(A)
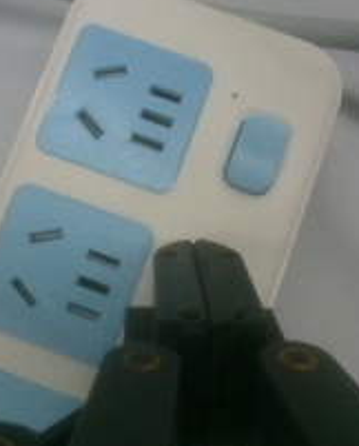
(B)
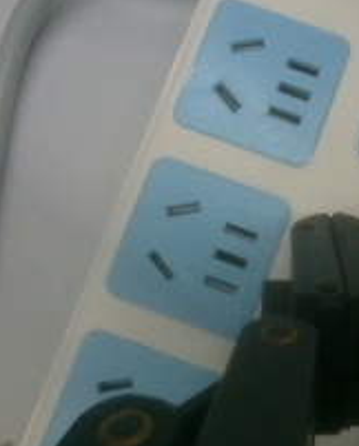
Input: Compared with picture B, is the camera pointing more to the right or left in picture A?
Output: right
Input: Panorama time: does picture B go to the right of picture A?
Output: no
